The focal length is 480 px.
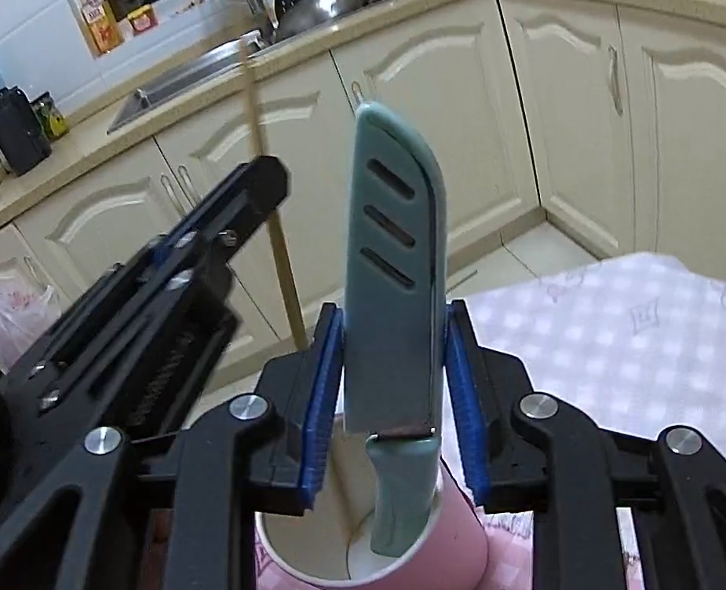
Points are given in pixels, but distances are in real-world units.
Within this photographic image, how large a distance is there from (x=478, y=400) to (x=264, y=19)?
1.410 metres

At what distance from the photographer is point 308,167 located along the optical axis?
107.5cm

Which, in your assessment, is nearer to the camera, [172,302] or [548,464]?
[548,464]

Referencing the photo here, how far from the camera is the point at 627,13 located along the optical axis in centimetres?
62.3

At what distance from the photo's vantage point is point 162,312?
10.3cm

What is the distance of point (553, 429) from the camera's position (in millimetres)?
76

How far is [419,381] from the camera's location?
0.119 meters

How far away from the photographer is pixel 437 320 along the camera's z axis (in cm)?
11.3

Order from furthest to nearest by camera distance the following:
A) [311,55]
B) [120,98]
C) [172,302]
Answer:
[120,98] → [311,55] → [172,302]

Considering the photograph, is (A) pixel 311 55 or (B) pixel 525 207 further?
(B) pixel 525 207

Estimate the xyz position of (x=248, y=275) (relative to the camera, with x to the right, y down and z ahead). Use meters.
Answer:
(-0.288, -0.043, 1.201)

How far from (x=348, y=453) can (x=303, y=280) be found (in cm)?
107.4

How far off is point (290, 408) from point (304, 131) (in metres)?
1.012

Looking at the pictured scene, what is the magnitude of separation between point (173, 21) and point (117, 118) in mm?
448

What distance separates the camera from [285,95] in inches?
37.91

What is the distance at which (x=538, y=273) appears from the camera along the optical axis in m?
1.295

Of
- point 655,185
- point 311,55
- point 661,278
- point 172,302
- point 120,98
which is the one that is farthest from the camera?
point 120,98

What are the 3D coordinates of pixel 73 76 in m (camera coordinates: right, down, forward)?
(-0.945, -0.635, 1.231)

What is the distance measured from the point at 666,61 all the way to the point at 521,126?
59.1 centimetres

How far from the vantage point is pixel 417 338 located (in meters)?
0.115

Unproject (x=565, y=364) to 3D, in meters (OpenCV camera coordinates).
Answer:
(0.132, 0.050, 0.301)

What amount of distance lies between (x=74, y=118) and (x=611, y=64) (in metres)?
1.516
